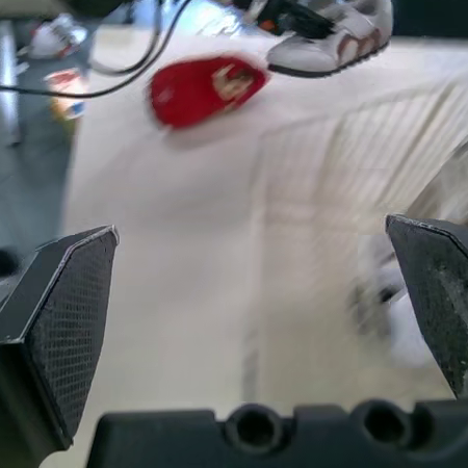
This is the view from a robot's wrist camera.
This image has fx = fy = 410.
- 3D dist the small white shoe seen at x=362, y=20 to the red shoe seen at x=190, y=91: 214 mm
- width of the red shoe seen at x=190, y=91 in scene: 73 mm
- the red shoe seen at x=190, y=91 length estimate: 145 mm
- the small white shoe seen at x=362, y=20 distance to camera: 449 mm
